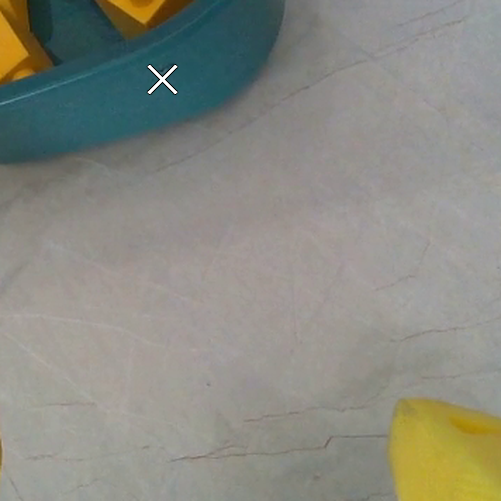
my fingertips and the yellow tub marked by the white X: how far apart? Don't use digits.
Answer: ten centimetres
